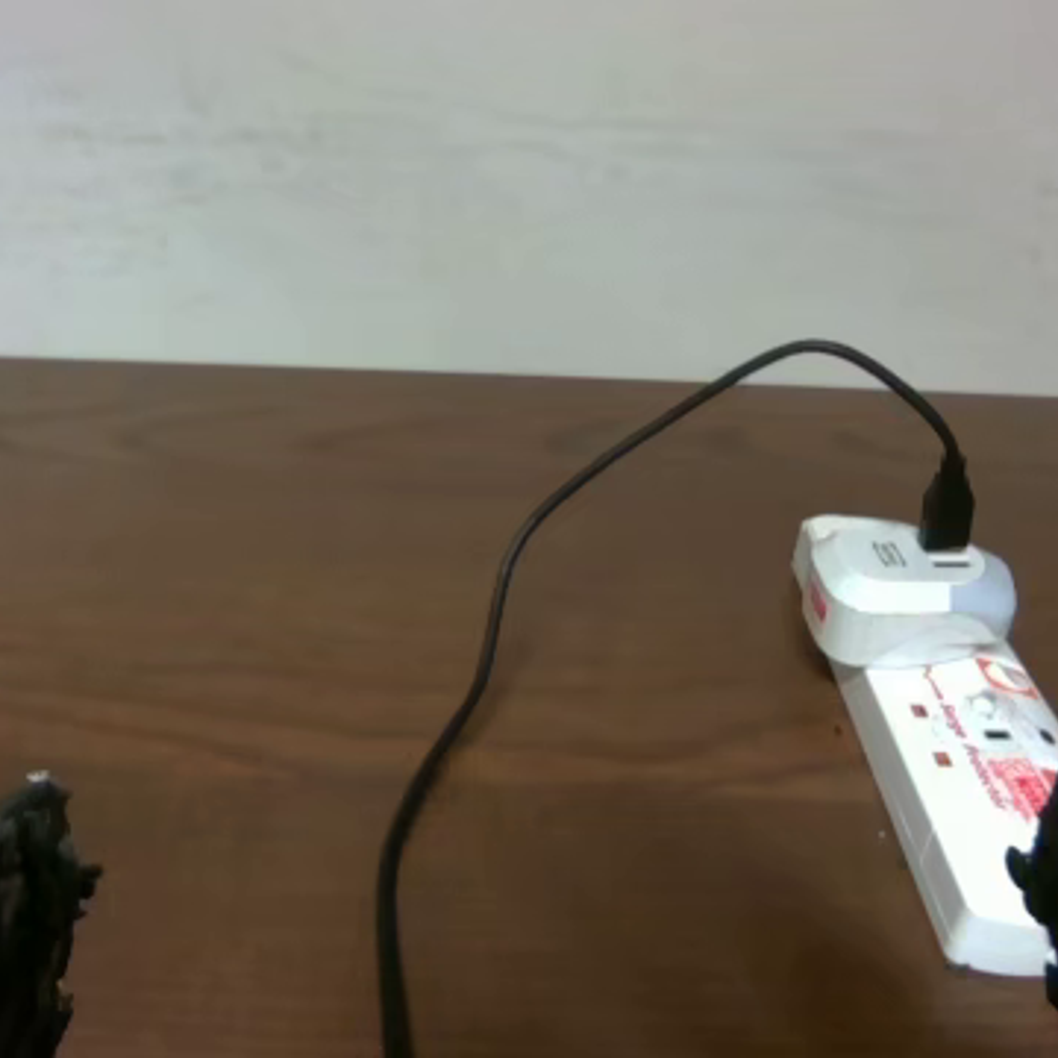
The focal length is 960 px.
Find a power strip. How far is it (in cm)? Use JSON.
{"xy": [965, 739], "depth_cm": 30.2}
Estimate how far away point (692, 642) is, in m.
0.381
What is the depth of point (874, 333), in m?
0.597
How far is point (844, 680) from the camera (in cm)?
35.1
